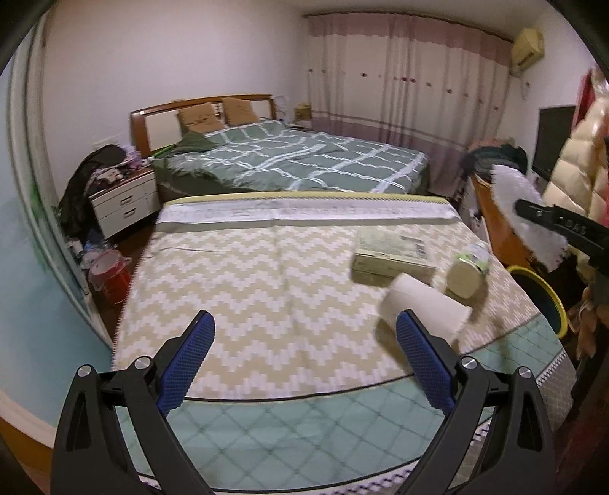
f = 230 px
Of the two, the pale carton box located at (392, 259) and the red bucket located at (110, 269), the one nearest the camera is the pale carton box.
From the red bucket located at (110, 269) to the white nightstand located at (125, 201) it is 75 centimeters.
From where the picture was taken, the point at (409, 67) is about 208 centimeters away.
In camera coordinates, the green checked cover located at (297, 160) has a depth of 137 centimeters.
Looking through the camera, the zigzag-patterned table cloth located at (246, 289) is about 28 centimeters away.
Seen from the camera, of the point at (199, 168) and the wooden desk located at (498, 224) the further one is the point at (199, 168).
